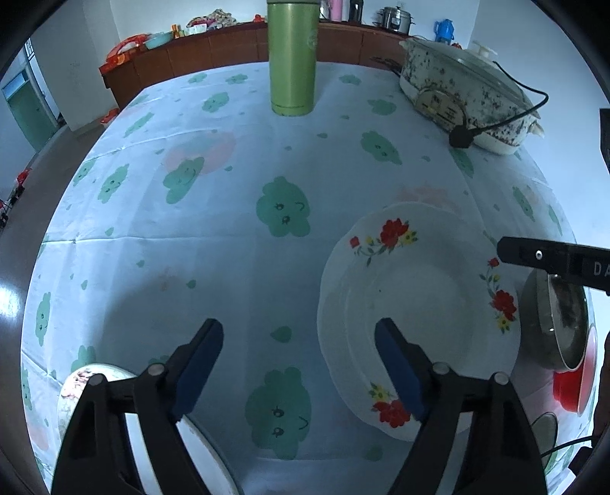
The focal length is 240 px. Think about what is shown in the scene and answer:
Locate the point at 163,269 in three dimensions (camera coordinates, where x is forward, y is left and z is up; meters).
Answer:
(0.174, 0.114, -0.007)

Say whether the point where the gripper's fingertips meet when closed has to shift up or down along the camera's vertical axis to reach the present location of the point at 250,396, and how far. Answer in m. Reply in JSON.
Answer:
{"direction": "down", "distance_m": 0.057}

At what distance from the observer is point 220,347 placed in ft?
0.347

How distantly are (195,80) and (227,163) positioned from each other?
0.347 meters

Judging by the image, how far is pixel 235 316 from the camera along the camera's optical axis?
0.160 meters

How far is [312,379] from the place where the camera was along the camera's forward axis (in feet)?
0.467

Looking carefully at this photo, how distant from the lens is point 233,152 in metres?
0.233

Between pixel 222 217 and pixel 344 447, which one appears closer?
pixel 344 447

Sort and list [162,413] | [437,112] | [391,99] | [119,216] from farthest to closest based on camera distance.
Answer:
[391,99] > [437,112] > [119,216] > [162,413]

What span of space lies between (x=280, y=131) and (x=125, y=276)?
0.232 m

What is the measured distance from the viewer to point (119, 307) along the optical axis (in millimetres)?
158

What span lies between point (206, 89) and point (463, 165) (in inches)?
17.52

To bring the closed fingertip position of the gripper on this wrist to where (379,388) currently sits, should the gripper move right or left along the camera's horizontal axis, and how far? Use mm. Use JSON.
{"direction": "right", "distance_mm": 51}

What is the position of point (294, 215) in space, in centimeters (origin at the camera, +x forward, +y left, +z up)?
(19.6, 0.4, 3.8)

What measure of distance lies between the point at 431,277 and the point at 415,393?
0.134m

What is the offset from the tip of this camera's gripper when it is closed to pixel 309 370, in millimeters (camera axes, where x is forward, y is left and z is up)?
(14, -7, -39)

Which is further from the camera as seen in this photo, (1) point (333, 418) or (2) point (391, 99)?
(2) point (391, 99)

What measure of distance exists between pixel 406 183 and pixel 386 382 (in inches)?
7.50

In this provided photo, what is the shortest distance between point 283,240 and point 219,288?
6.3 cm

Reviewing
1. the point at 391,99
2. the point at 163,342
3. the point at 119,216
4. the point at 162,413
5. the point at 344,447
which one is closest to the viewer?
the point at 162,413

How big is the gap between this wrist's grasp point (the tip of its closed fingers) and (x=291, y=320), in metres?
0.030

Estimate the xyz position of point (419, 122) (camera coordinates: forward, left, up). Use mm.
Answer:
(278, -187, 214)

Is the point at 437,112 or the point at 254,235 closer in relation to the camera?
the point at 254,235

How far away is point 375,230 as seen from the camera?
6.44 inches

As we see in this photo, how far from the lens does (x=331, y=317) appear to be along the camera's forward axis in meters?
0.134

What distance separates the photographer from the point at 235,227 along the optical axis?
0.625 feet

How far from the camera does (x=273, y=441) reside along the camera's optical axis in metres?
0.122
